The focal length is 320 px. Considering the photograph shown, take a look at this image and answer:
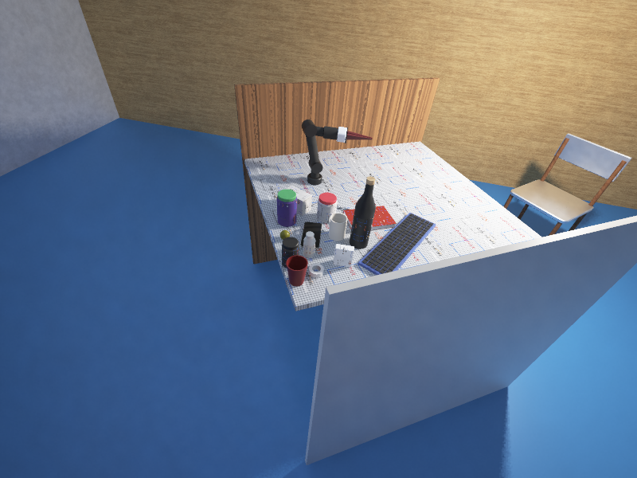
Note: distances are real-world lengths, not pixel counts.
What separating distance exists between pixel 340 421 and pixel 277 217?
32.44 inches

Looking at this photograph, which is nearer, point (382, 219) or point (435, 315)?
point (435, 315)

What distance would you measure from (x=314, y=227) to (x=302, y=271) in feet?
1.099

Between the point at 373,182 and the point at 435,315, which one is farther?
the point at 373,182

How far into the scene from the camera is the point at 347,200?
1.525 m

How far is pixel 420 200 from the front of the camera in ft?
5.134

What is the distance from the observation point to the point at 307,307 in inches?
42.18

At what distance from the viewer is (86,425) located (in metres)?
1.486

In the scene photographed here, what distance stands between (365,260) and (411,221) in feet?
1.129

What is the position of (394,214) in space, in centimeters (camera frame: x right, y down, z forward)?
(35.0, -11.2, 146.2)

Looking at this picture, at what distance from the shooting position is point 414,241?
4.268 ft

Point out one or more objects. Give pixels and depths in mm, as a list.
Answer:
- bottle [309,244]: 1174 mm
- jar [287,208]: 1275 mm
- keyboard [397,244]: 1279 mm

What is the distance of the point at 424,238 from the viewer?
1.327 meters

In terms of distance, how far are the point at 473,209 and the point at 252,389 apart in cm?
143.9

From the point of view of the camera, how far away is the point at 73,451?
55.40 inches

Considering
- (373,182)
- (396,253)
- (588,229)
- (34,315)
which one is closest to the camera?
(588,229)

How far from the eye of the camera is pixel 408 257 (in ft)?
4.078

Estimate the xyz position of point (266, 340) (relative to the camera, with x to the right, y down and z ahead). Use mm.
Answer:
(-307, 598, 1868)
